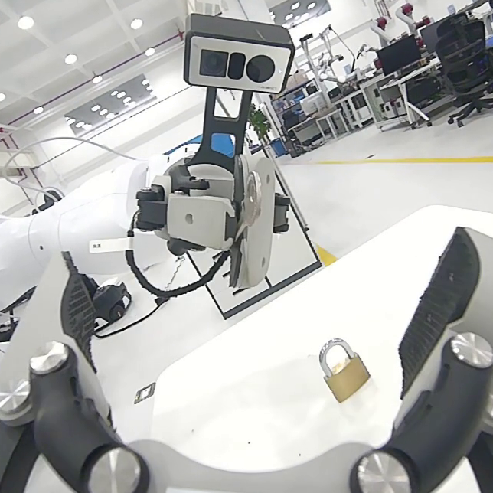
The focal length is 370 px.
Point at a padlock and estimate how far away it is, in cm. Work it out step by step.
Position in the image: (347, 375)
Endpoints: (324, 379), (358, 356)
Size in pixels = sqrt((358 - 324)**2 + (379 - 356)**2) = 41 px
Real size ~ 4.3 cm
Depth = focal length * real size / size in pixels = 370 * 4.3 / 41 = 38.8 cm
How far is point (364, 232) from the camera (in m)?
2.710
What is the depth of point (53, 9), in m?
4.621
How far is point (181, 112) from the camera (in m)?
6.222
